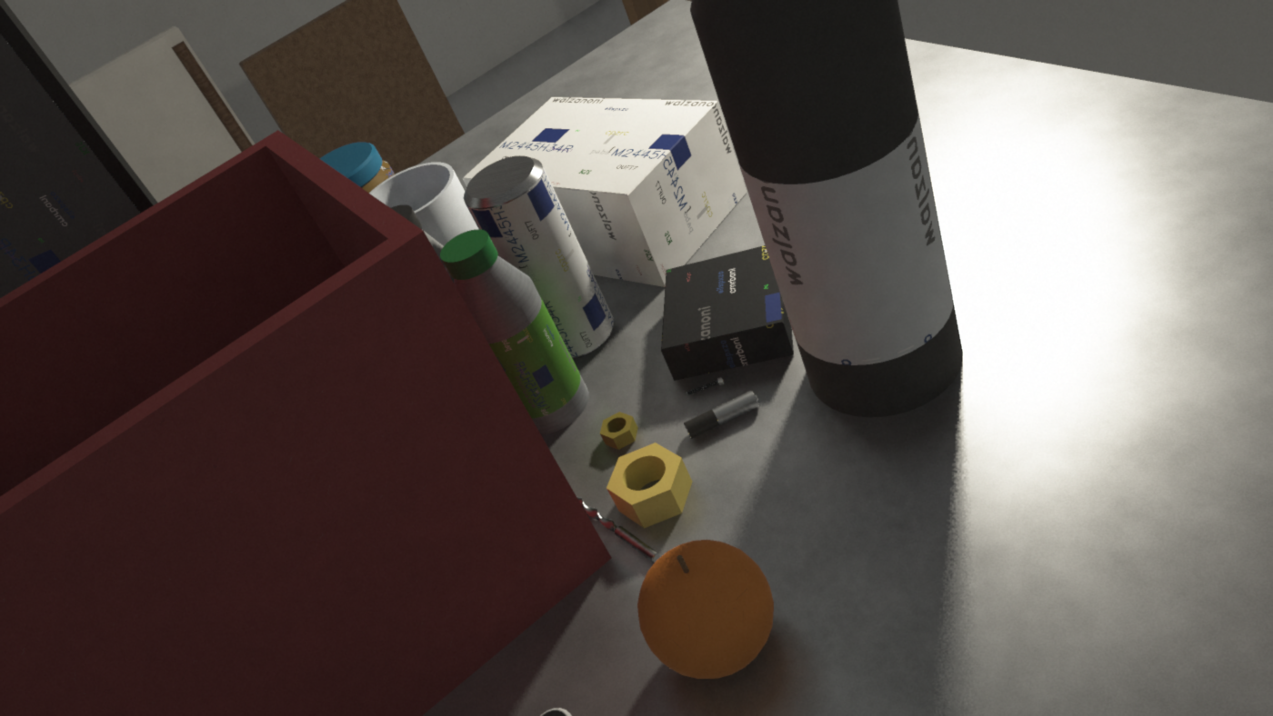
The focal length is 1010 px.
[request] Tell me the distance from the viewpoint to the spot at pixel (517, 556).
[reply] 50.5 cm.
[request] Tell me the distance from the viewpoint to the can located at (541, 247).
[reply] 62.5 cm.
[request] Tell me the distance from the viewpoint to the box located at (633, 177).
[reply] 67.6 cm.
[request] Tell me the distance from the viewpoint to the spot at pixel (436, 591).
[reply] 48.4 cm.
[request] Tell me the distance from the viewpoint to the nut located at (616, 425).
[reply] 61.4 cm.
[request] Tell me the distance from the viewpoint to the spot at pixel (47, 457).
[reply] 54.3 cm.
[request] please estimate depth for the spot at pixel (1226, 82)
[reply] 216.2 cm.
